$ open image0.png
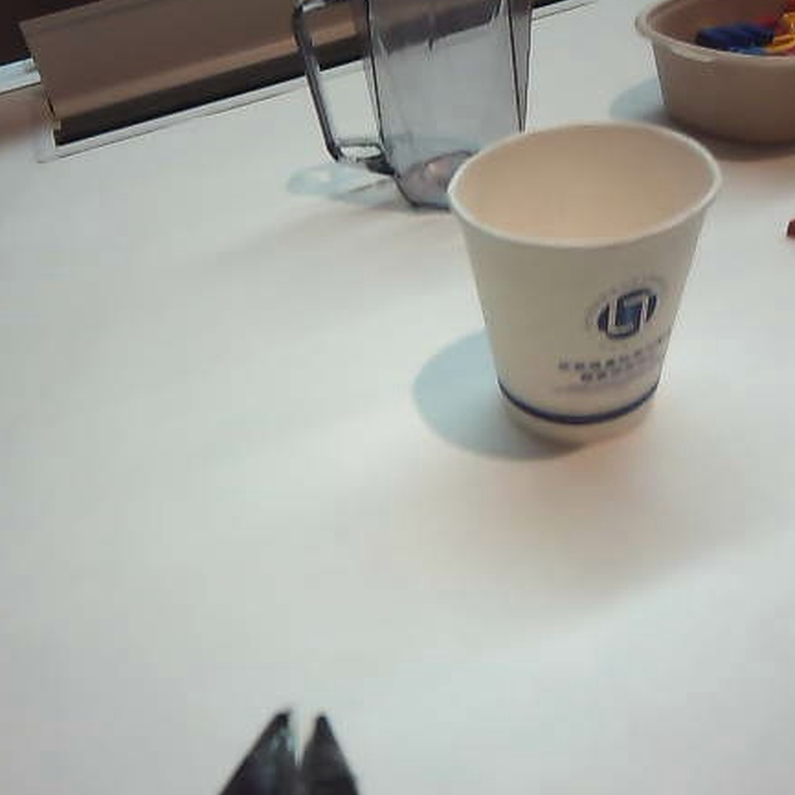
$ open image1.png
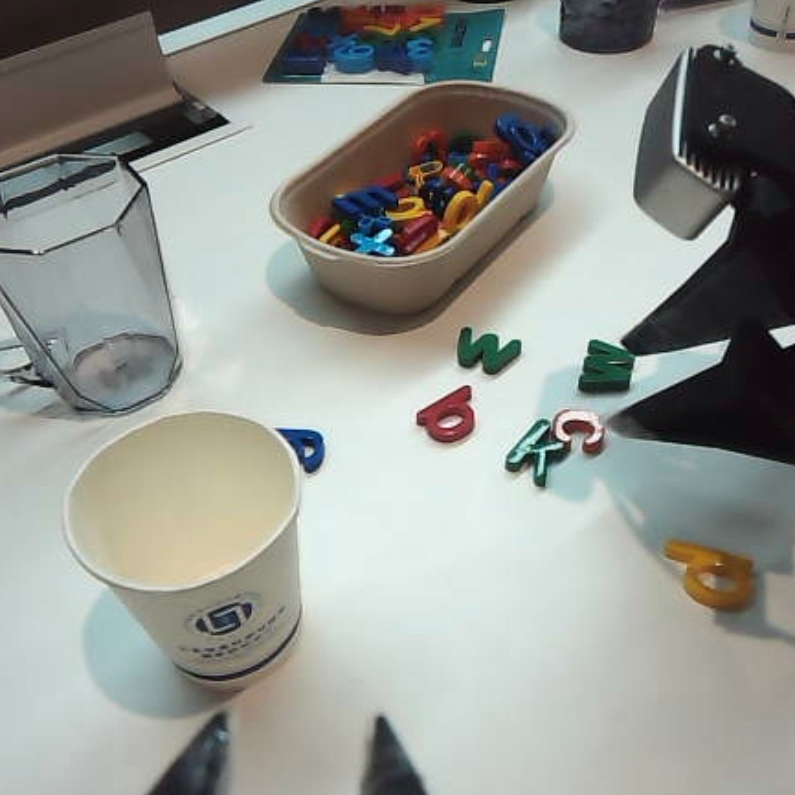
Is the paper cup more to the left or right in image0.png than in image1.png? right
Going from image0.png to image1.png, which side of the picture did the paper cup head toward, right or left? left
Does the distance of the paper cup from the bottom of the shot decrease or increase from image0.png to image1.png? decrease
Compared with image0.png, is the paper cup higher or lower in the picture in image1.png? lower
